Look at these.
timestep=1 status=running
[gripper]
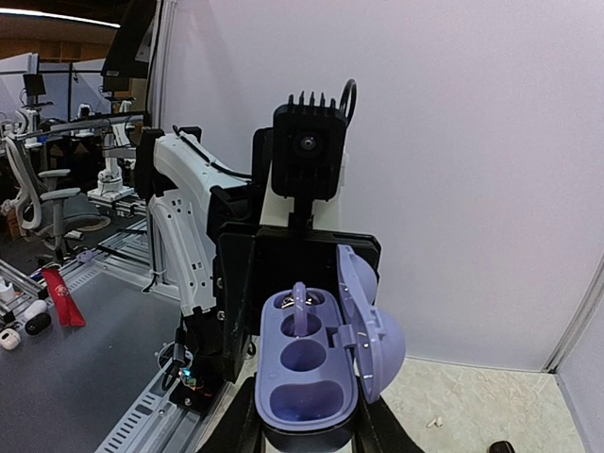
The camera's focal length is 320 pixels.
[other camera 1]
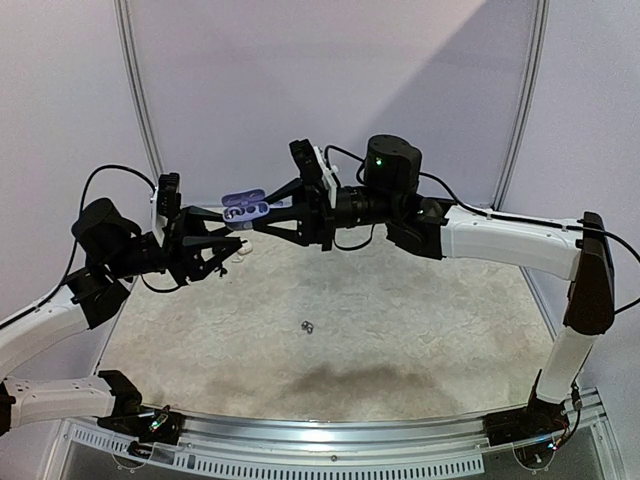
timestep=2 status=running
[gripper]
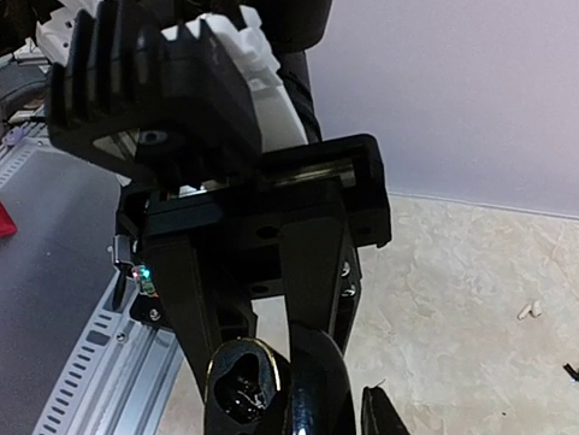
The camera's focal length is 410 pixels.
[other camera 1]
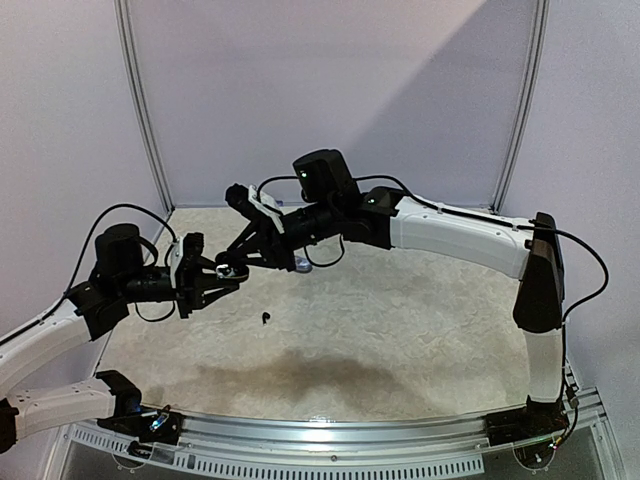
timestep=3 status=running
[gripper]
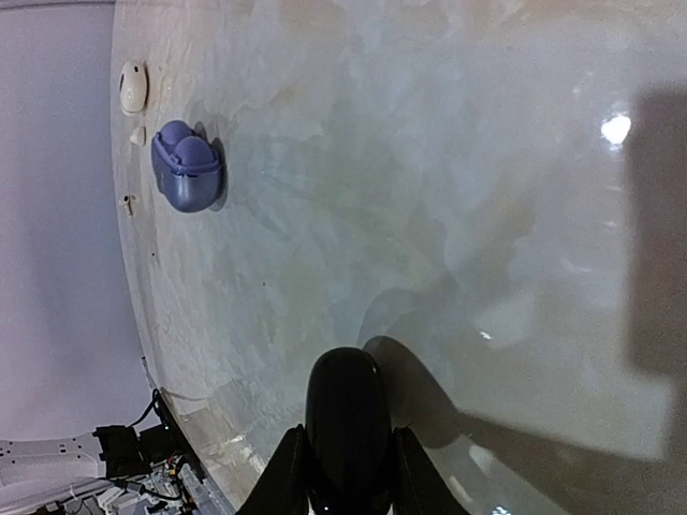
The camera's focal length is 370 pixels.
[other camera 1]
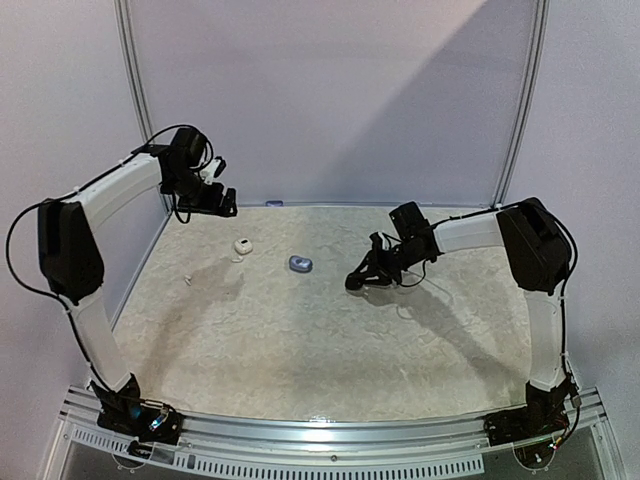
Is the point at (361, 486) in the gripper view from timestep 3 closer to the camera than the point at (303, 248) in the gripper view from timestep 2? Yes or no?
yes
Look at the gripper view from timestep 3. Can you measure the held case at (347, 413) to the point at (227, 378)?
~18.4 centimetres
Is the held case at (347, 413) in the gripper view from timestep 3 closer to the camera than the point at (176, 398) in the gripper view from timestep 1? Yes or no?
yes
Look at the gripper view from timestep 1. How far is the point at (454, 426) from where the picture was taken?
~44.6 centimetres
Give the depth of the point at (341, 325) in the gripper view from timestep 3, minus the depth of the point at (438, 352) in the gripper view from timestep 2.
-25.9 centimetres
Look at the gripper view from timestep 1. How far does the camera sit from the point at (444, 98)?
~48.6 centimetres
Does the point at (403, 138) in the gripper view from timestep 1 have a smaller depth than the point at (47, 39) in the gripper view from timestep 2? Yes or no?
no
